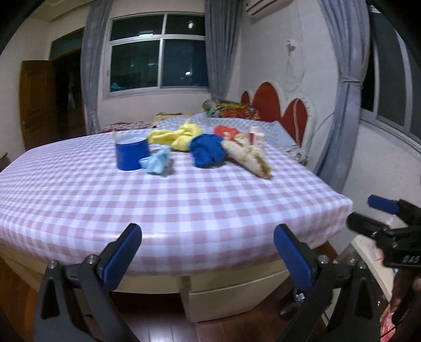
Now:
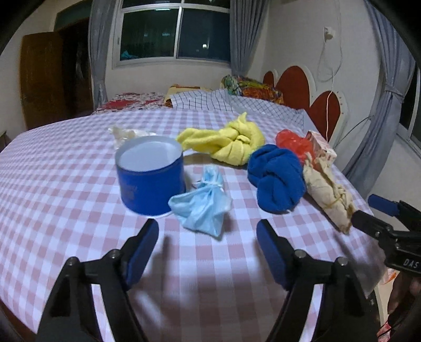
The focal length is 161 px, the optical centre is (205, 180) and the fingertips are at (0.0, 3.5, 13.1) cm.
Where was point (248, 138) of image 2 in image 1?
[190, 132]
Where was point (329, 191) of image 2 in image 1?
[240, 150]
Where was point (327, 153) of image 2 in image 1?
[254, 135]
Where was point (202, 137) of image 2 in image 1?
[162, 134]
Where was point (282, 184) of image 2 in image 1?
[205, 149]
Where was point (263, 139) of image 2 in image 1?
[200, 131]
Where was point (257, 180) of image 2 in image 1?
[195, 154]
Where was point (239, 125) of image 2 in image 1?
[184, 127]
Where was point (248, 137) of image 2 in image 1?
[190, 132]
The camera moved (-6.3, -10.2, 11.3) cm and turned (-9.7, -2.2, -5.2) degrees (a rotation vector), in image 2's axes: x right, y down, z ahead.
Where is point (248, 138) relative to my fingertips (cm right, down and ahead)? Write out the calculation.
Match in image 1: (190, 132)
Lens distortion: small
With the camera's turn undone = (190, 132) rotated by (9.7, 2.2, 5.2) degrees = (201, 100)
Shift in x = 201 - 248 = -47 px
Pixels from centre = 201 - 205 = -4 px
Depth = (focal length * move right - pixels from centre * move ahead) / shift = (161 * (-6.3) - (-4) * 11.3) / (-47) = (-1014.3 - (-45.2)) / (-47) = -969.1 / (-47) = 20.6 cm
Right of the camera: about 5.7 cm
Down from the camera: about -5.5 cm
From the fingertips = (right, down, depth) - fingertips = (5.7, -5.5, 20.6) - (0.0, 3.5, 13.1) = (5.7, -9.0, 7.5) cm
Would the fingertips close on that exact spot? no
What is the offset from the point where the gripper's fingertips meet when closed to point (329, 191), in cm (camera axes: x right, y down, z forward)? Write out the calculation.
Match in image 1: (240, 150)
Lens distortion: too large to triangulate
Estimated depth: about 15.4 cm
Right of the camera: about 15.2 cm
Down from the camera: about 1.4 cm
From the fingertips = (right, down, depth) - fingertips = (15.2, 1.4, 15.4) - (0.0, 3.5, 13.1) = (15.2, -2.1, 2.3) cm
Would the fingertips close on that exact spot? no
